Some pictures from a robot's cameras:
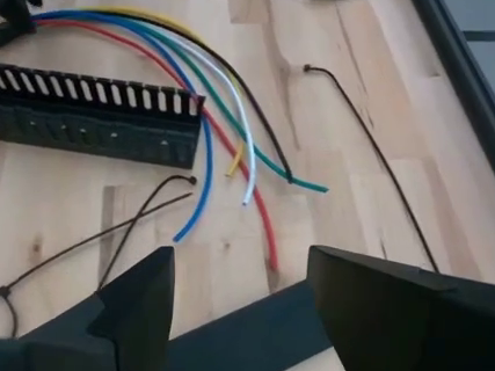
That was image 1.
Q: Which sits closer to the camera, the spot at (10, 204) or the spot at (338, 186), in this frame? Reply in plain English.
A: the spot at (10, 204)
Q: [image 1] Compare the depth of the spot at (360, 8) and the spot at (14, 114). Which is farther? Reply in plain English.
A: That would be the spot at (360, 8).
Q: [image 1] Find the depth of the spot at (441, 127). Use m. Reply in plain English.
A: Roughly 0.398 metres from the viewpoint.
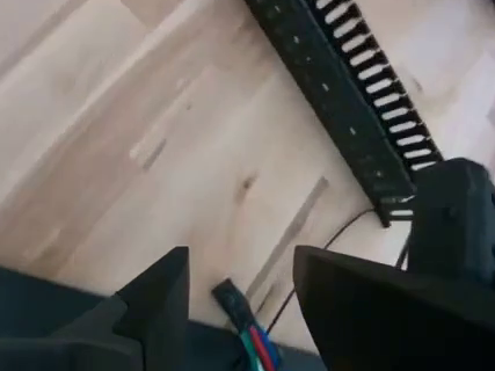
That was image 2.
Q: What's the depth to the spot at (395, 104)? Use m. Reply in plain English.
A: That's 0.333 metres.
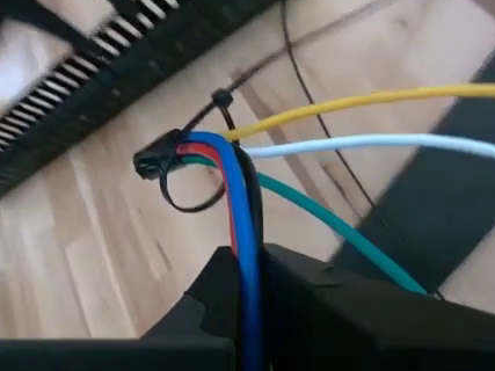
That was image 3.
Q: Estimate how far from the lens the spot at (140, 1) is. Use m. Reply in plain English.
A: 0.294 metres or so.
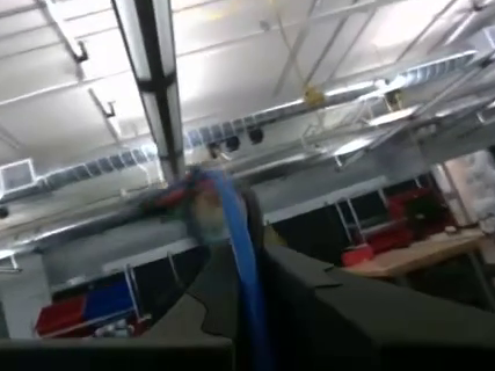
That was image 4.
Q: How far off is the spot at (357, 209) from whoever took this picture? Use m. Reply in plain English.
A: Looks like 5.077 metres.
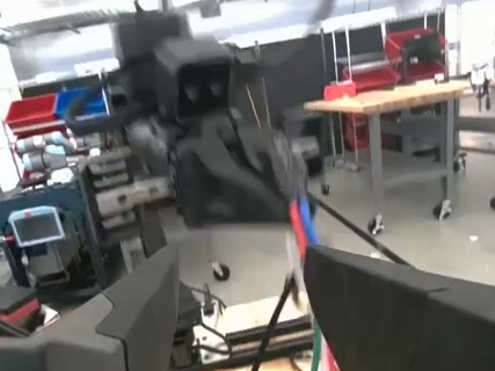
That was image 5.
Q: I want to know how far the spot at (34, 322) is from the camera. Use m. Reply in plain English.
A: 2.140 metres, roughly.
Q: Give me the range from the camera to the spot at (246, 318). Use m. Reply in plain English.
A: Somewhere near 0.784 metres.
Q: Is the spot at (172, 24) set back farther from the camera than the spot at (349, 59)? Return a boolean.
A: False
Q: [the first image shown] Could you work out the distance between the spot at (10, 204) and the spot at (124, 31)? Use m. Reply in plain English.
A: 0.226 metres
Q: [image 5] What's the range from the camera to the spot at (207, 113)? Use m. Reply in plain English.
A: About 0.262 metres.
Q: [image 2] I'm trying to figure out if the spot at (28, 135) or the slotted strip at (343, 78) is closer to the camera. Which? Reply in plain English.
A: The spot at (28, 135).
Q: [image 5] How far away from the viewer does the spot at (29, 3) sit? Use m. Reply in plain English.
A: Depth: 4.313 metres.
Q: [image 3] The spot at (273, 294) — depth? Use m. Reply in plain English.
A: About 0.080 metres.
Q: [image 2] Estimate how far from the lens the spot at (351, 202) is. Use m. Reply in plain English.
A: That's 0.346 metres.
